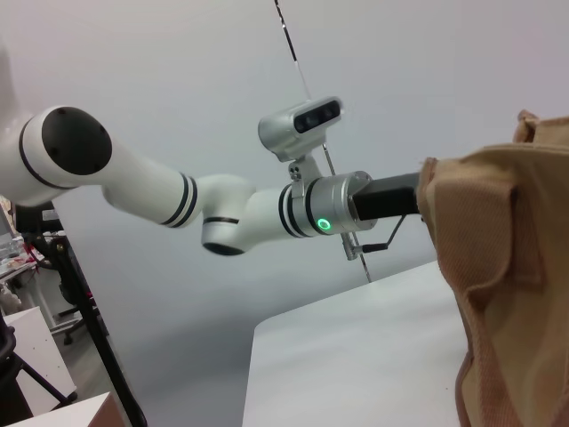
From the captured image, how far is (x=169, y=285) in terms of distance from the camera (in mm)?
820

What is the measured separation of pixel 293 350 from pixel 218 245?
0.575 ft

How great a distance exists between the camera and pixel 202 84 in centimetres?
79.3

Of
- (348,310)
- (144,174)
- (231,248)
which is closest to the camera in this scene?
(144,174)

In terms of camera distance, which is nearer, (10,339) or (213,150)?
(213,150)

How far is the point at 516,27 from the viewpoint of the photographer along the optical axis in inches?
30.71

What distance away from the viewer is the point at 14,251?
12.872 ft

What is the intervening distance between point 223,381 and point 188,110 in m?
0.420

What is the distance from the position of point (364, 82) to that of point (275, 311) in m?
0.373

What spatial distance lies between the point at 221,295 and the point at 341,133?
0.307 meters

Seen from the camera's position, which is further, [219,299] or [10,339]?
[10,339]

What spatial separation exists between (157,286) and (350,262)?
11.70 inches

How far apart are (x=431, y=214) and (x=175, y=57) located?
56.8cm

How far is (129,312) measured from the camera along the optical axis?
32.46 inches

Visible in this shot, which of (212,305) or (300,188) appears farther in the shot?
(212,305)

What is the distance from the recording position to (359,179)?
536 mm

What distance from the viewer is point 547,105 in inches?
31.32

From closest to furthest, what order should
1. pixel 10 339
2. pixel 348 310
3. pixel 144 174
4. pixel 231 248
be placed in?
1. pixel 144 174
2. pixel 231 248
3. pixel 348 310
4. pixel 10 339

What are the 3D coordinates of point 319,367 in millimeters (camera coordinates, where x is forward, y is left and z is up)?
(612, -33, -174)

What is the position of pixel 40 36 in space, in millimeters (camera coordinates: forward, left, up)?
(774, 356, 253)

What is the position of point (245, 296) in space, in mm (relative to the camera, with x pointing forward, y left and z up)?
(831, 69, -127)

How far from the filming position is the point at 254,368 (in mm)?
669

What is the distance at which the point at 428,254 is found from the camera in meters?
0.838
